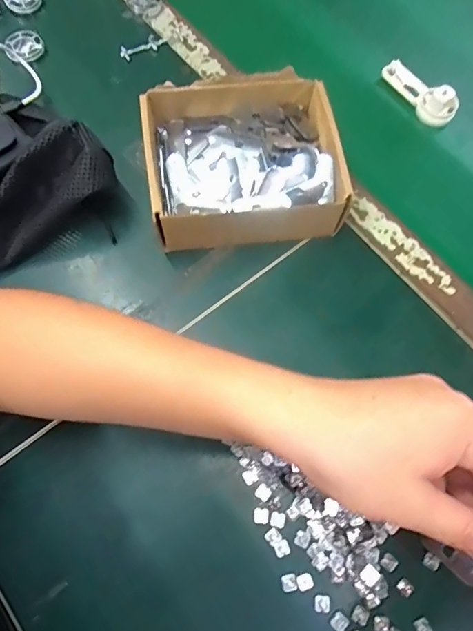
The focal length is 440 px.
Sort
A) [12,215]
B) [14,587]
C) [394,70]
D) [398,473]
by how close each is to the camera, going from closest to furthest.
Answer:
[398,473]
[14,587]
[12,215]
[394,70]

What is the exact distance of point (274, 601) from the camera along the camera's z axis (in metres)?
0.315

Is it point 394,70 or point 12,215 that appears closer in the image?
point 12,215

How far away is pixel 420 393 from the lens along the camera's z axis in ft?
0.792

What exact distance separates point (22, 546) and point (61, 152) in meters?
0.309

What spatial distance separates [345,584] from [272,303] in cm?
22.2

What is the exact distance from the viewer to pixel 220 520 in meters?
0.331

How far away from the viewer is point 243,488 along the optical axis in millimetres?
337

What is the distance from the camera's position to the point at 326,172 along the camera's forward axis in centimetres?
39.0

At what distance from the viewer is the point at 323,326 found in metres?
0.388

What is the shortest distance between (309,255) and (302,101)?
0.156 m

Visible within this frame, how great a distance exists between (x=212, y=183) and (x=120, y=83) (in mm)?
185

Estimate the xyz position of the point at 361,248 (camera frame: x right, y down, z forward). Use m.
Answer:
(0.116, -0.062, 0.412)

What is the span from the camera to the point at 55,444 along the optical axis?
0.344 metres

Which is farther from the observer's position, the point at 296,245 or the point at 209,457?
the point at 296,245

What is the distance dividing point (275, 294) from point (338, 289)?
5.7 cm

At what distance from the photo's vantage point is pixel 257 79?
0.408m

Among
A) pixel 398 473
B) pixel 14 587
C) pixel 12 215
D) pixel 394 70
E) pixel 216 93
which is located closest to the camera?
pixel 398 473

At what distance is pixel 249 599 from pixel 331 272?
0.268 metres

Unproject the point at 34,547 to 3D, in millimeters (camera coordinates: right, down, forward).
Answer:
(-147, 169, 323)

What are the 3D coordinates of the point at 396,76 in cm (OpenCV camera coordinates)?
(17.8, -26.4, 49.1)

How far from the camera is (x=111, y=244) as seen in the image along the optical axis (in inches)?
16.08
